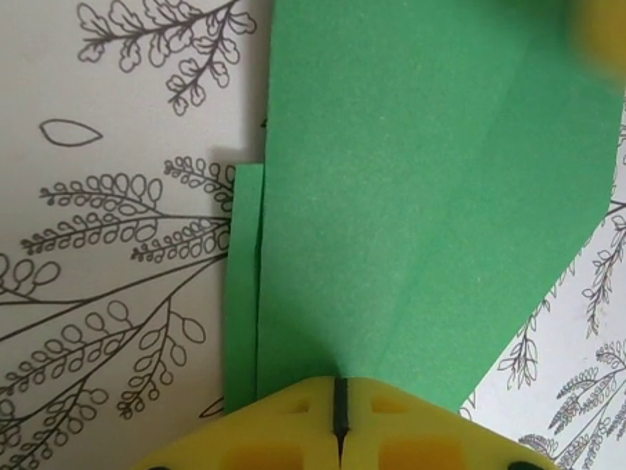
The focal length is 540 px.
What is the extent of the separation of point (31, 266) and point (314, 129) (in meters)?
0.044

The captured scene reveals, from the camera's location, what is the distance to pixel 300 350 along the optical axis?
91 mm

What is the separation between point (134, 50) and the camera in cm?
7.1

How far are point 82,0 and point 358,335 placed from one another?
0.220 ft

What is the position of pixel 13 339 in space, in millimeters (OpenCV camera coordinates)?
(-38, 13, 69)

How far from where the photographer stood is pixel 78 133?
6.9cm

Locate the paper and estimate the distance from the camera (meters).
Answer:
(435,152), 0.098 meters

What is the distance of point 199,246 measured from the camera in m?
0.080

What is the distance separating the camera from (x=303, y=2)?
8.0cm

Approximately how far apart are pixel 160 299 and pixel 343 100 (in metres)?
0.041

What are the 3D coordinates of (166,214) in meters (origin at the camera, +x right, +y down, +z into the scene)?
(-0.021, -0.003, 0.077)

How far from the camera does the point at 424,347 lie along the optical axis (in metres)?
0.108

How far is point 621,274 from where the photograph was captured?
146mm

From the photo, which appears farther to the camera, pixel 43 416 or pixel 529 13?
pixel 529 13

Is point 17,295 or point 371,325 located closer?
point 17,295

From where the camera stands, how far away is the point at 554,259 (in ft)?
0.416

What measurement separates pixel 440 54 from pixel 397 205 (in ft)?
0.092
